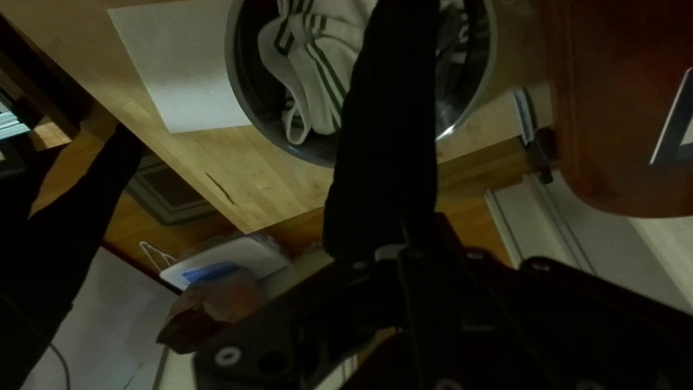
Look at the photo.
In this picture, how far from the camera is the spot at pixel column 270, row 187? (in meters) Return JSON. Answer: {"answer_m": 0.674}
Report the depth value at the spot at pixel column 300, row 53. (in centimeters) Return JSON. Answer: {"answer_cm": 41.3}
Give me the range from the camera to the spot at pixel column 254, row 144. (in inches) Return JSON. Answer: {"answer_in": 23.8}
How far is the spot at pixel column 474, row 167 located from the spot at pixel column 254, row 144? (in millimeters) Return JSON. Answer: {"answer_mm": 1446}
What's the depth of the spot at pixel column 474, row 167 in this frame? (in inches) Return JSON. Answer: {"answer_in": 73.0}
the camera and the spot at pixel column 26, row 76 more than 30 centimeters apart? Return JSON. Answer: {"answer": true}
